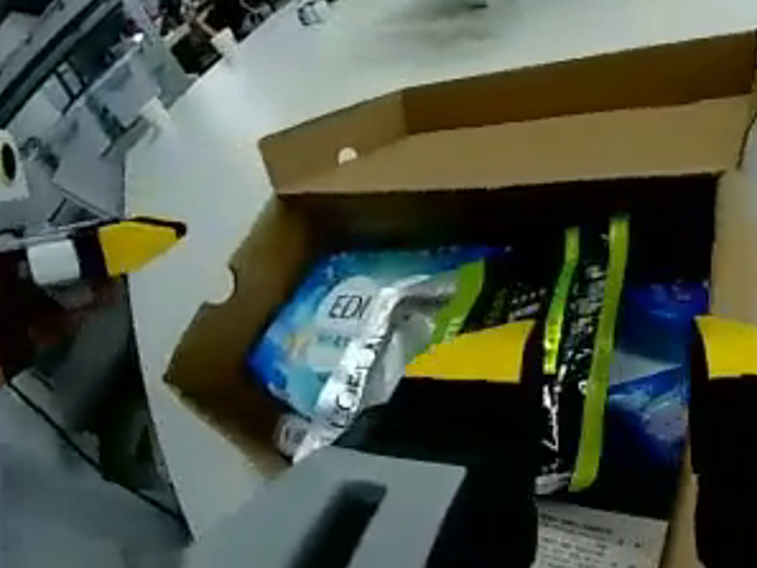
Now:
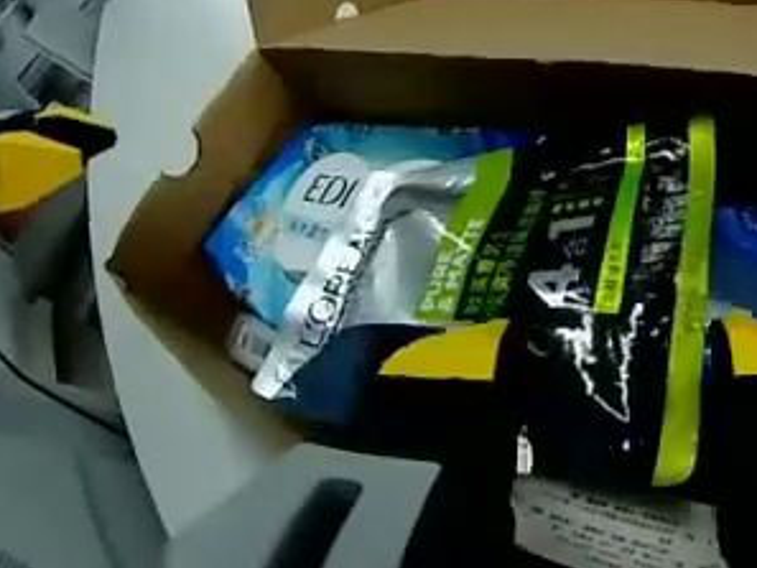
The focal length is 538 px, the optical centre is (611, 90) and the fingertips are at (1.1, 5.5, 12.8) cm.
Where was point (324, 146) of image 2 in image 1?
[341, 272]
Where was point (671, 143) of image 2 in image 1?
[598, 239]
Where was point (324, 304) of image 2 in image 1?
[348, 394]
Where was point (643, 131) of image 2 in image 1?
[577, 232]
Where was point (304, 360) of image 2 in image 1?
[333, 437]
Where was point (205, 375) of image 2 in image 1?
[258, 460]
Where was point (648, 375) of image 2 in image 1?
[571, 415]
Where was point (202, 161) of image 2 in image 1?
[239, 291]
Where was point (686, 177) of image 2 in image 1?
[607, 264]
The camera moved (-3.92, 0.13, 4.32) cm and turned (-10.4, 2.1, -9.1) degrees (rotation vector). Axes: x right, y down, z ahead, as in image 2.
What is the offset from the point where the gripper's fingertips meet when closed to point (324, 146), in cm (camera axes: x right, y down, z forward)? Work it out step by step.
Match in image 1: (341, 272)
Lens distortion: too large to triangulate
Estimated depth ≈ 25.5 cm
Right of the camera ≈ -15.2 cm
Down from the camera ≈ 3.0 cm
From the fingertips = (right, down, depth) − fingertips = (-15.2, 3.0, 25.5) − (1.1, 5.5, 12.8) = (-16.3, -2.5, 12.7) cm
Would the fingertips close on that exact spot? no
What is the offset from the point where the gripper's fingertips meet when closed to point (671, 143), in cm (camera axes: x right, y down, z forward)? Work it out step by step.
Match in image 1: (598, 239)
Lens distortion: small
Corrected for the turn = (598, 239) rotated by (10.4, -2.1, 9.1) degrees = (564, 133)
Disparity in x = 564 − 671 = -107 px
Pixels from centre = 564 − 611 = -47 px
Depth = (focal length × move right − pixels from centre × move ahead) / disparity = (538 × (-3.92) − (-47) × 4.32) / (-107) = (-2108.96 − (-203.04)) / (-107) = -1905.92 / (-107) = 17.8 cm
Right of the camera = (x − centre x) × depth / focal length = (671 − 611) × 17.8 / 538 = 2.0 cm
Down from the camera = (y − centre y) × depth / focal length = (143 − 90) × 17.8 / 538 = 1.8 cm
From the fingertips = (right, down, depth) − fingertips = (2.0, 1.8, 17.8) − (1.1, 5.5, 12.8) = (0.9, -3.7, 5.0) cm
Would the fingertips close on that exact spot? no
